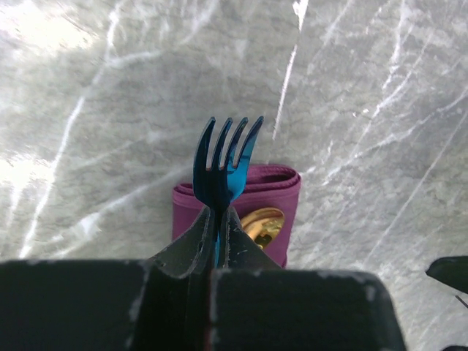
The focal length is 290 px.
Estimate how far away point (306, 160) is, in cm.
22.0
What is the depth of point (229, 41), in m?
0.17
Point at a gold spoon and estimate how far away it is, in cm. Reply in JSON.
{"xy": [262, 224], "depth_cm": 18.9}
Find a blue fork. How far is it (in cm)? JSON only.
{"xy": [218, 183], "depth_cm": 12.4}
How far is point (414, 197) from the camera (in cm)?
29.0
